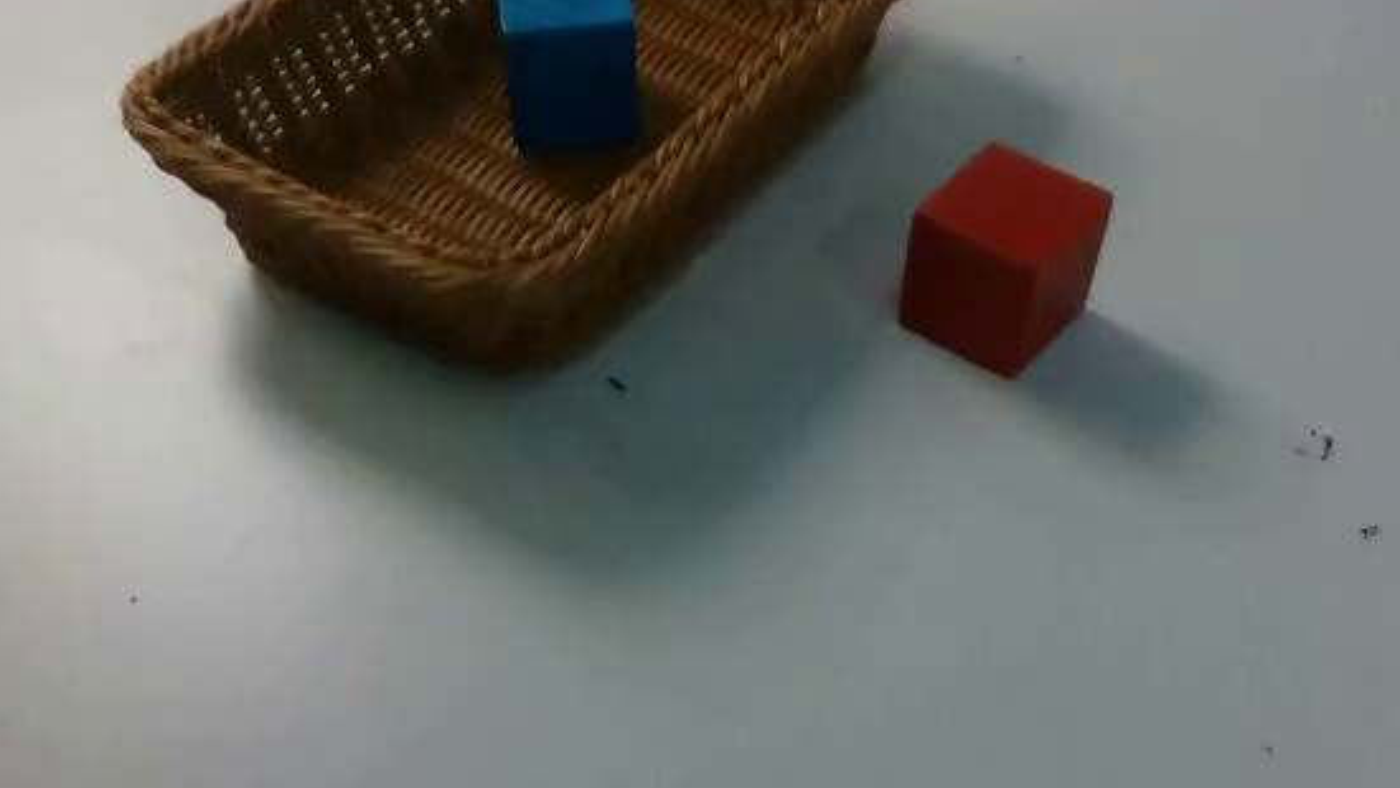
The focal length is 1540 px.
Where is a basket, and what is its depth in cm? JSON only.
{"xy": [450, 270], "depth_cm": 48.5}
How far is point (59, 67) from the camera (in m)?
0.684
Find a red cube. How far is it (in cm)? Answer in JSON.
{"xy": [1004, 255], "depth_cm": 51.3}
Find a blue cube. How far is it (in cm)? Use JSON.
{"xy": [567, 52], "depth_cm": 58.2}
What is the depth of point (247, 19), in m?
0.584
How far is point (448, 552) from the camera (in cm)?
50.8
